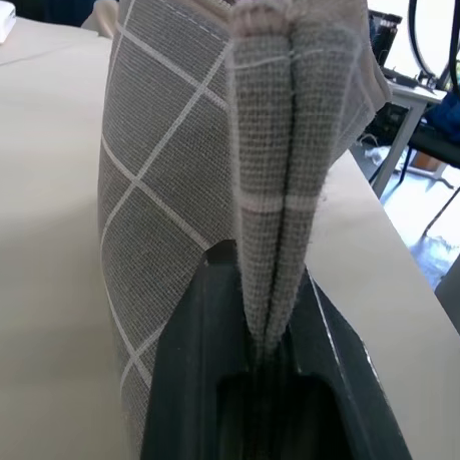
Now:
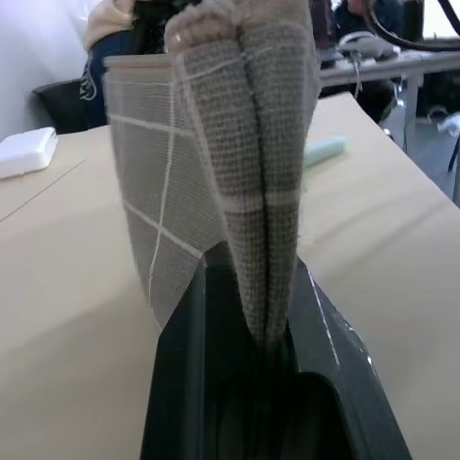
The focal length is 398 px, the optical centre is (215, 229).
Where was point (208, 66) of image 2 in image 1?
moved
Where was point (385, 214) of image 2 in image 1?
[323, 199]
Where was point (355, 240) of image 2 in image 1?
hidden
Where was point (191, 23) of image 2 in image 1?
moved
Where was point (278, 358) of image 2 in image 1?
on the gripper
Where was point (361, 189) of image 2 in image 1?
hidden
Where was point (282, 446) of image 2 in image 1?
on the gripper
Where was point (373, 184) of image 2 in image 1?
hidden
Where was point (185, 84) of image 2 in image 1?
moved
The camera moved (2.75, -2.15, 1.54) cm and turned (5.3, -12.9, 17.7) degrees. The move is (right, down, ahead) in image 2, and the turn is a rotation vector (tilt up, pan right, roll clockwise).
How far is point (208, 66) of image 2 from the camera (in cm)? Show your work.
In image 1: it moved, so can't triangulate
Depth: about 5.9 cm
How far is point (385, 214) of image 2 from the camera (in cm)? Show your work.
In image 1: (323, 199)
Lens distortion: small
Without the rotation = (323, 199) rotated by (-5.3, 12.9, -17.7) degrees = (414, 186)
Disparity in x = 414 - 385 = 29 px
Pixels from centre = 414 - 215 = 199 px
Depth = (focal length * move right - pixels from centre * move ahead) / disparity = (398 * 2.75 - 199 * 1.54) / 29 = (1094.5 - 306.46) / 29 = 788.04 / 29 = 27.2 cm
